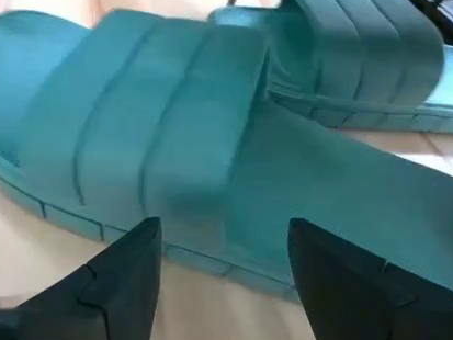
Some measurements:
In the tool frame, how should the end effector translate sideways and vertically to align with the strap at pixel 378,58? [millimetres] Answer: right 92 millimetres / up 44 millimetres
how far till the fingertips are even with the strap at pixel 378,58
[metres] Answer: 0.118 metres
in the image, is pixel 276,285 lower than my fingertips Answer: yes
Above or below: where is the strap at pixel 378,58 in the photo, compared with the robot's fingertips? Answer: above
